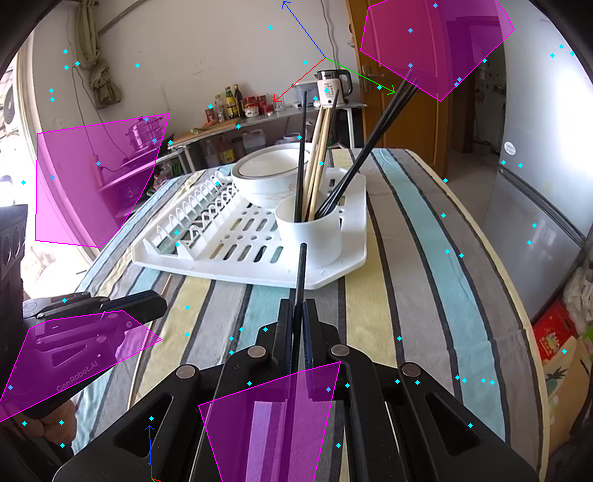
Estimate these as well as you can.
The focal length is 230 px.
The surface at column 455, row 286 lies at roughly 8.1 inches from the camera.
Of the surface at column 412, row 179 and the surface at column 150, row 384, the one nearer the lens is the surface at column 150, row 384.
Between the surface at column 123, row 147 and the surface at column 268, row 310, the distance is 79.3 inches.
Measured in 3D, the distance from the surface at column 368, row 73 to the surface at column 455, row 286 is 56.3 inches.
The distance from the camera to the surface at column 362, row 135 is 53.6 inches.
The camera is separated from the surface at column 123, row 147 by 53.5 inches.
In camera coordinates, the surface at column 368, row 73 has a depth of 41.2 inches.
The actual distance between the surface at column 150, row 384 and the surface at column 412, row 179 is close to 20.4 inches.
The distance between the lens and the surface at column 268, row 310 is 9.0 inches.
